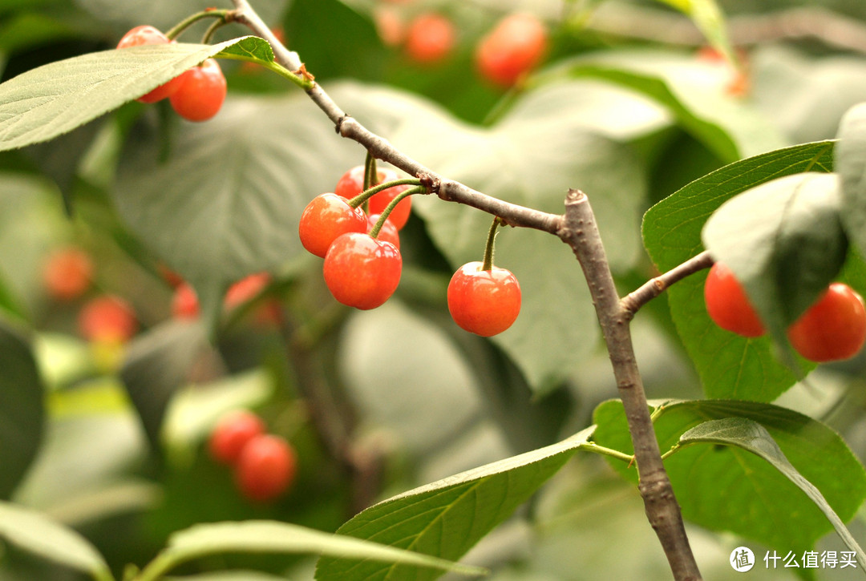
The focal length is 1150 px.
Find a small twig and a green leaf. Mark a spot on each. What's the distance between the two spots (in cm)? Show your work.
Small twig: at (663, 282), depth ≈ 19.6 cm
Green leaf: at (686, 302), depth ≈ 21.8 cm
Gap across the image ≈ 1.0 cm
Depth gap = 21.8 - 19.6 = 2.2 cm
Distance = sqrt(gap across the image^2 + depth gap^2) = sqrt(1.0^2 + 2.2^2) = 2.4 cm
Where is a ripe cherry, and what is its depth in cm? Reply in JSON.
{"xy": [379, 198], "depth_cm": 22.7}
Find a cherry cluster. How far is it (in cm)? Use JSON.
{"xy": [381, 257], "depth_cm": 20.1}
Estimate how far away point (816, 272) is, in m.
0.173
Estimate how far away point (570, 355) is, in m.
0.275
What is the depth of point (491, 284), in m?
0.205
